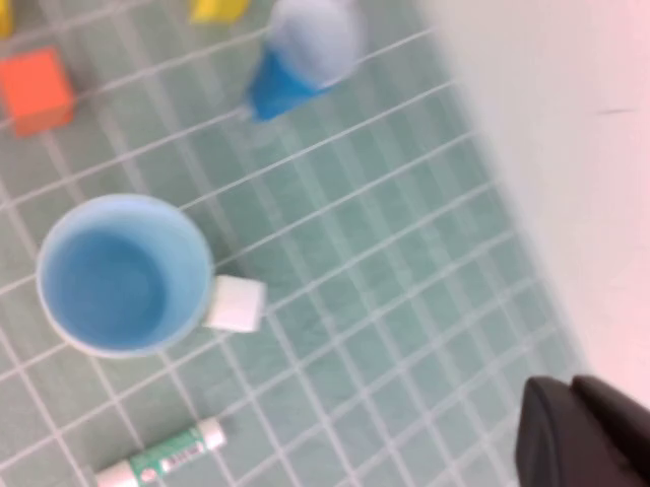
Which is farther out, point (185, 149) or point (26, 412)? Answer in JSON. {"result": "point (185, 149)"}
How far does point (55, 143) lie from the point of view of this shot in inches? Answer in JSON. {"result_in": 17.9}
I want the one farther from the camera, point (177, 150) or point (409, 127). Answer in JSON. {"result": "point (409, 127)"}
